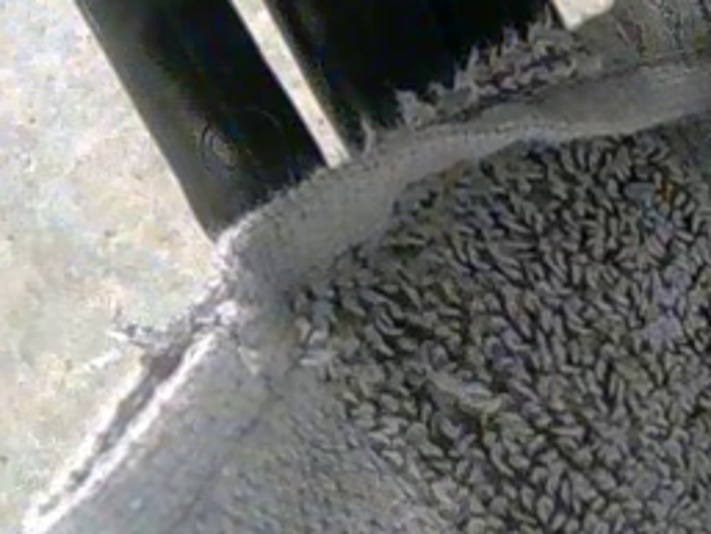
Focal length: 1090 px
> Next, the distance between the spot at (9, 405) and the spot at (29, 377). I need it in m.
Somewhere around 0.017 m.
> depth of the spot at (31, 405)
I need it in m.
Estimated at 0.610 m.
> How far is the spot at (181, 231) from me, looking through this camera, in m?
About 0.615 m.
> Is the spot at (109, 267) more distant from the camera than 0.3 m? Write 1 for yes and 0 for no.
1
> Need depth of the spot at (29, 377) from the camera. I need it in m.
Around 0.610 m.
> how far the spot at (181, 231) from the spot at (31, 405)
I need it in m.
Somewhere around 0.118 m.
> Is the spot at (87, 228) nearer than 0.3 m to the camera or not? Write 1 for yes and 0 for no.
0
